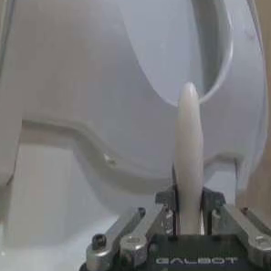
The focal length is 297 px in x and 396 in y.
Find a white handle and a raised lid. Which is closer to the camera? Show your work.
White handle: at (188, 126), depth ≈ 19.4 cm
Raised lid: at (148, 40), depth ≈ 41.9 cm
Comparison: 19.4 < 41.9
Answer: white handle
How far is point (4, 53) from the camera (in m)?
0.238
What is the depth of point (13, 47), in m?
0.243
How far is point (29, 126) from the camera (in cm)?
26.7
